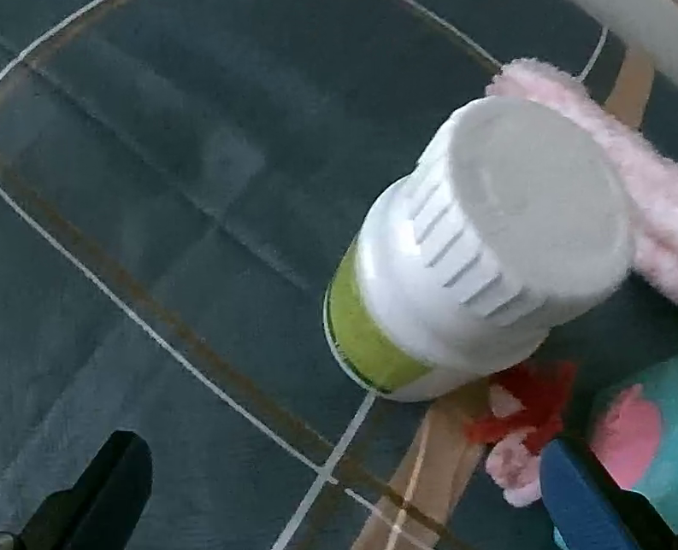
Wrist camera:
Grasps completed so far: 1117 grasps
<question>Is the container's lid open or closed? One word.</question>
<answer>Closed</answer>
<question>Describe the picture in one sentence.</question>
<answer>A white bottle with a green label stands on dark cloth with white and brown lines, beside fuzzy pink, red and teal items, with dark gripper tips at the lower edges.</answer>
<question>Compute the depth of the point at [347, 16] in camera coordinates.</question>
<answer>As far as I can tell, the point at [347, 16] is 24.6 cm from the camera.</answer>
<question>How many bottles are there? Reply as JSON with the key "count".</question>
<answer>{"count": 1}</answer>
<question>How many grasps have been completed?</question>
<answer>1117 grasps have been completed so far.</answer>
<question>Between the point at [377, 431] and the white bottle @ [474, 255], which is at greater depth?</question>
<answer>Depth comparison of the point at [377, 431] and the white bottle @ [474, 255]: the farther is the point at [377, 431].</answer>
